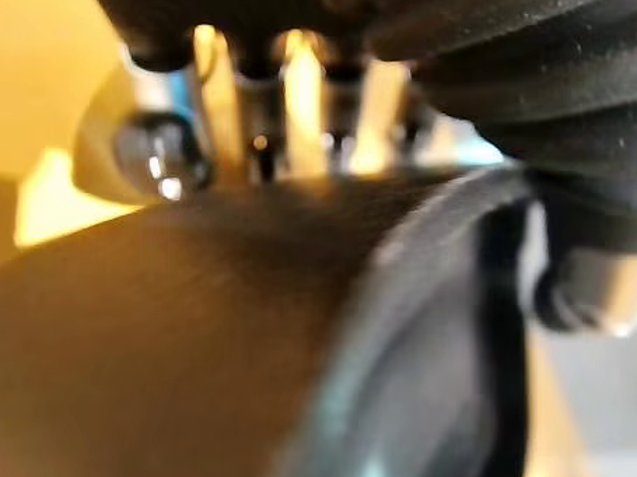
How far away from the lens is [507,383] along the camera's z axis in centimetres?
14.6

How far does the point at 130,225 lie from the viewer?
0.058 metres

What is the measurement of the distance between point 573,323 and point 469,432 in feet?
0.219

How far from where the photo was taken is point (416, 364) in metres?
0.116

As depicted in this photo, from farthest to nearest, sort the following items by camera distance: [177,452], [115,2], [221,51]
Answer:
[221,51]
[115,2]
[177,452]

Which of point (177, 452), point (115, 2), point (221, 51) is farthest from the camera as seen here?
point (221, 51)

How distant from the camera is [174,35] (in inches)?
2.82

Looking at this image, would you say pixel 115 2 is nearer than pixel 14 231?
Yes

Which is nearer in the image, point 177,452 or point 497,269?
point 177,452

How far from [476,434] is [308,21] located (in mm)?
128

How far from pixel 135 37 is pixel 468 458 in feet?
0.457

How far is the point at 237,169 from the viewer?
111mm

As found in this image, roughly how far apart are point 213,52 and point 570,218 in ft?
0.300

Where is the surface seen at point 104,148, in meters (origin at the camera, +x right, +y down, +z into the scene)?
(-0.062, -0.026, 0.119)

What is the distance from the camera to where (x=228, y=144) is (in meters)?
0.108

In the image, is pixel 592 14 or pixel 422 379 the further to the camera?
pixel 422 379

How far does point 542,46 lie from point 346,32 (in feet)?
0.102

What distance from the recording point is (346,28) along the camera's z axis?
6.6cm

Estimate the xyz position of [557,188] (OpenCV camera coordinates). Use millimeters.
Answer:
(34, -7, 65)

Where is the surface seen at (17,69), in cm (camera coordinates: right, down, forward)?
(-9.1, -5.1, 12.2)

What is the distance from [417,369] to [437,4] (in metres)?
0.093

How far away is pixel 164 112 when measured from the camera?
91mm

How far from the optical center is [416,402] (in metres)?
0.118
